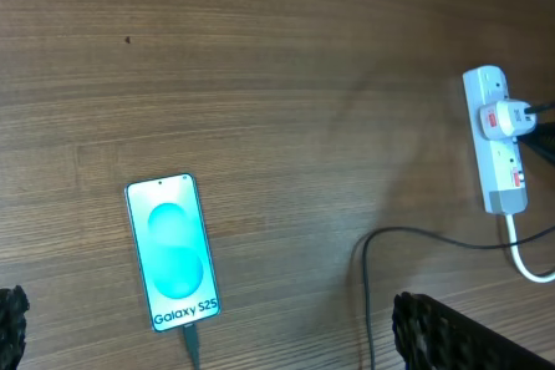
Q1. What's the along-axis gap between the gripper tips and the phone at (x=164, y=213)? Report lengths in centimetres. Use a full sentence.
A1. The forward distance from the fingertips along the gripper's pointing direction to the phone at (x=164, y=213) is 26.9 cm.

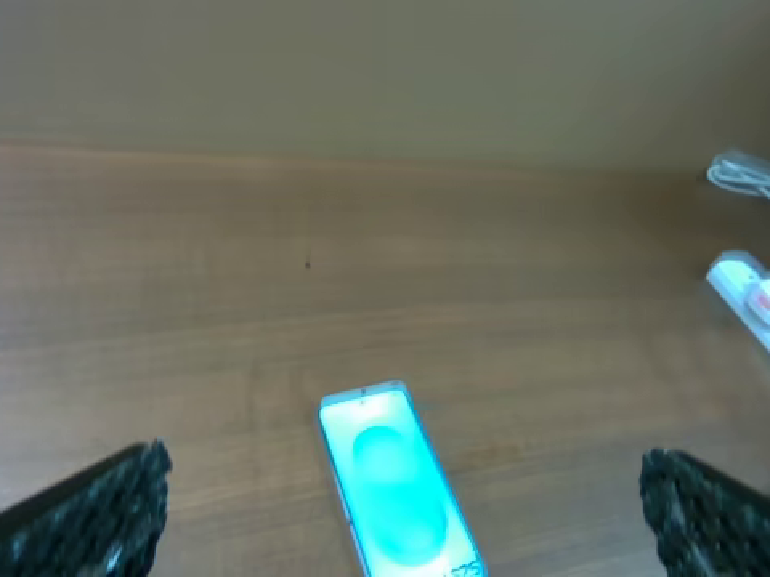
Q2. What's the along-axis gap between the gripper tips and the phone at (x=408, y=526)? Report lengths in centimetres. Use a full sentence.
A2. The forward distance from the fingertips along the gripper's pointing direction to the phone at (x=408, y=526) is 15.6 cm.

